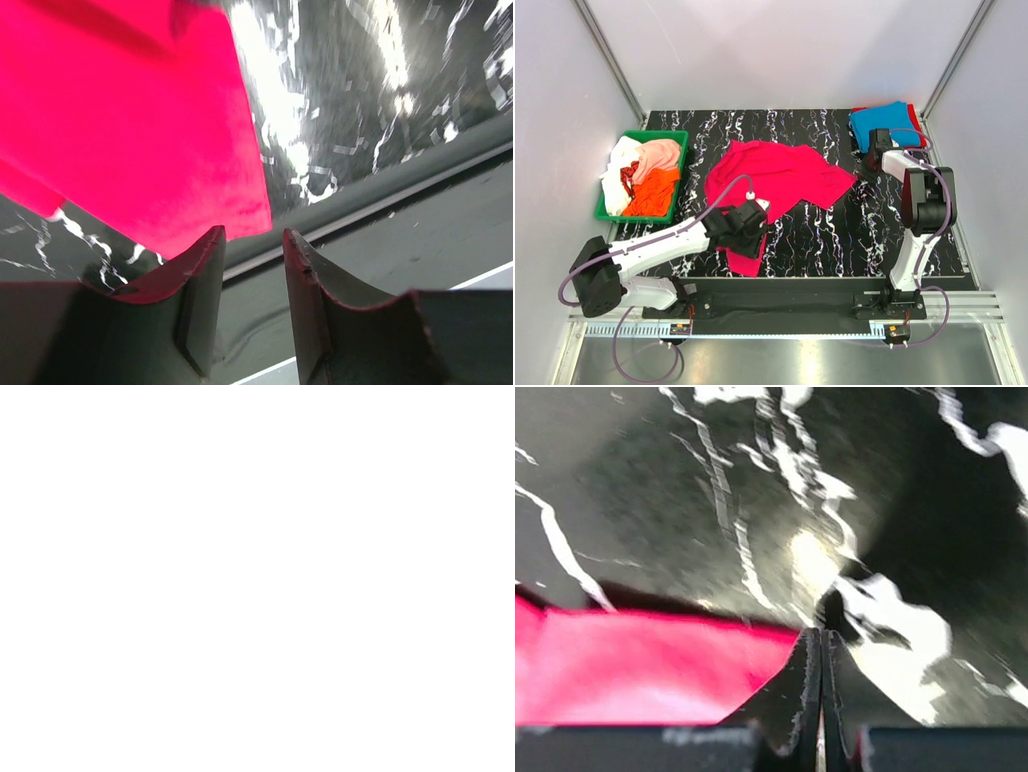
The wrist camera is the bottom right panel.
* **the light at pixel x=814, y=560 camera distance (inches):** 5.7
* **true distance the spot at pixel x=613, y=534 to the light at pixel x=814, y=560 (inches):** 2.7
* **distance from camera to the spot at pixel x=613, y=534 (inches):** 6.6
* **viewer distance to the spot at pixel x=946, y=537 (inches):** 5.0
